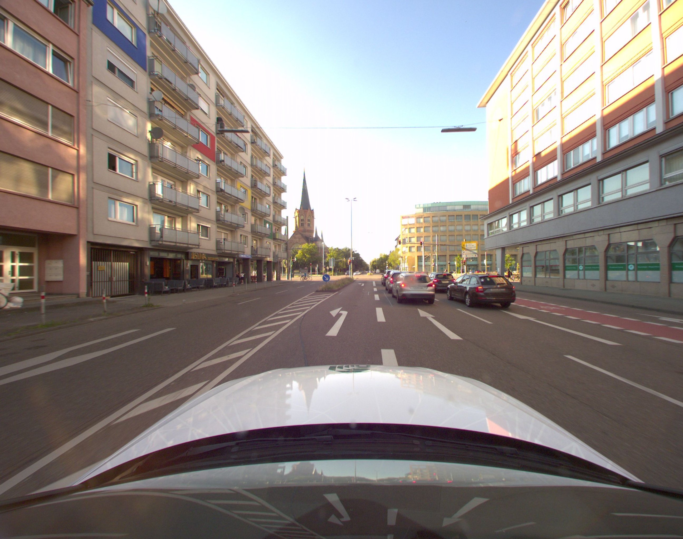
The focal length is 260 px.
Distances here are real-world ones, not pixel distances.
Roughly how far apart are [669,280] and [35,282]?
32.2m

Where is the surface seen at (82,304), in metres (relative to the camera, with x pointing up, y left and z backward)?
(-1.62, 11.93, -11.56)

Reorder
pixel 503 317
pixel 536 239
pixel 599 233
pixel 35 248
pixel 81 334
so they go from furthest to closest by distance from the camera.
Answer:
pixel 536 239
pixel 599 233
pixel 35 248
pixel 503 317
pixel 81 334

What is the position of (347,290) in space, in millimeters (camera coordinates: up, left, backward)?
(-1765, -109, -19808)

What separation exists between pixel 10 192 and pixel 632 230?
30.3m

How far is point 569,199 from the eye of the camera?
19.5 meters

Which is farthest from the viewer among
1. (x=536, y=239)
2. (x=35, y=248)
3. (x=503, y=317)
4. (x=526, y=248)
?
(x=526, y=248)

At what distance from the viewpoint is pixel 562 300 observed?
1407 cm

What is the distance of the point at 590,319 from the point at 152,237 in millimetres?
23089

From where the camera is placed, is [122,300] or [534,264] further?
[534,264]

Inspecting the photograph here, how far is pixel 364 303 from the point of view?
12413mm

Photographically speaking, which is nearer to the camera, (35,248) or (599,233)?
(35,248)

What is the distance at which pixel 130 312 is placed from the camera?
10.3 meters

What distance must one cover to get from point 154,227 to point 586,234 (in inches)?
1158

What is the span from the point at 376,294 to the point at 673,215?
1516 centimetres

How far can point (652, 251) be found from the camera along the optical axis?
13.7m

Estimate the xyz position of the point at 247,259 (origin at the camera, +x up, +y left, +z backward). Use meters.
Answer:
(1.09, 12.29, -31.69)

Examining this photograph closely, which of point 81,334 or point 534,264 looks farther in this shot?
point 534,264

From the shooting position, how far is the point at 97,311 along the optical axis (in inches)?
416

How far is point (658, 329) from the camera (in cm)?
702

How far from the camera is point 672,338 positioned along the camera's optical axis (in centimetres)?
605

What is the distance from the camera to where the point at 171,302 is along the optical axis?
46.0ft

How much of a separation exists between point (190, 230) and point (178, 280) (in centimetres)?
513
